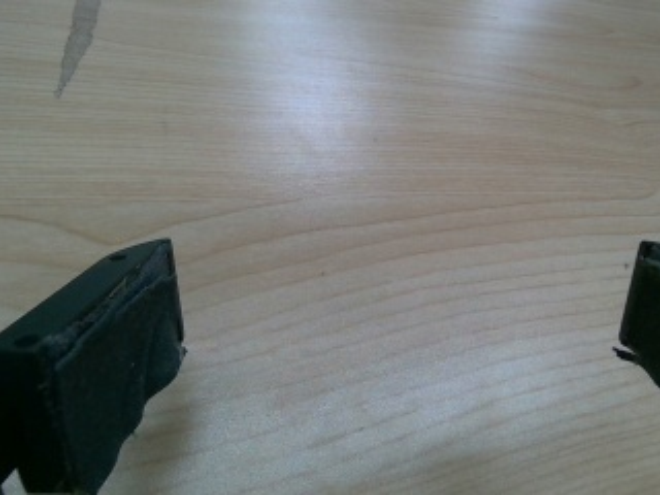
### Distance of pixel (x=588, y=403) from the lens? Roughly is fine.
13 centimetres

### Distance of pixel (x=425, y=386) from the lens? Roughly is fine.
12 centimetres

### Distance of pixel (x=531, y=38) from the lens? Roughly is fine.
27 centimetres

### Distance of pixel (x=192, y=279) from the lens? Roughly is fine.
13 centimetres

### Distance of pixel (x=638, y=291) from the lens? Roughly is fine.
8 centimetres

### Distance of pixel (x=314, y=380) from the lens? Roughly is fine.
12 centimetres

